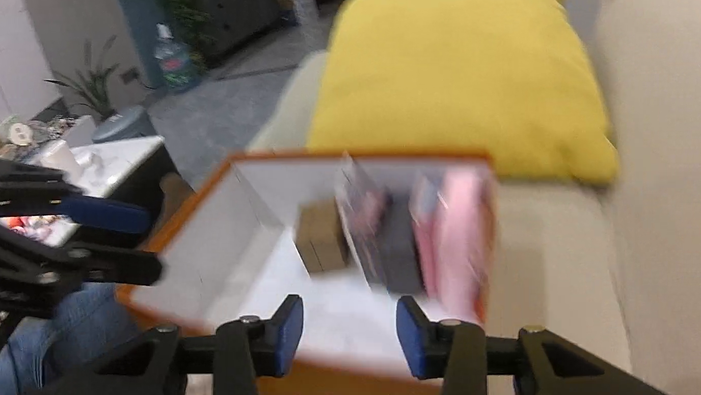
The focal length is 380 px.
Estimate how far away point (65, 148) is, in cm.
81.0
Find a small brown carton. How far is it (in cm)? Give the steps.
Location: (322, 237)
Opposite edges: (309, 203), (330, 274)
Apparent size = √((330 - 309)² + (274 - 203)²) = 74 px
True size ≈ 7.8 cm
Depth = focal length × true size / apparent size = 380 × 7.8 / 74 = 40.1 cm
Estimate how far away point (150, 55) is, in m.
2.491
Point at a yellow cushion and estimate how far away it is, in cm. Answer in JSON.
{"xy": [455, 84], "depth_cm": 47.4}
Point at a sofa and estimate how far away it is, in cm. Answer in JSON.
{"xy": [674, 135], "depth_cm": 27.3}
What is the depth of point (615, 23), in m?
0.448
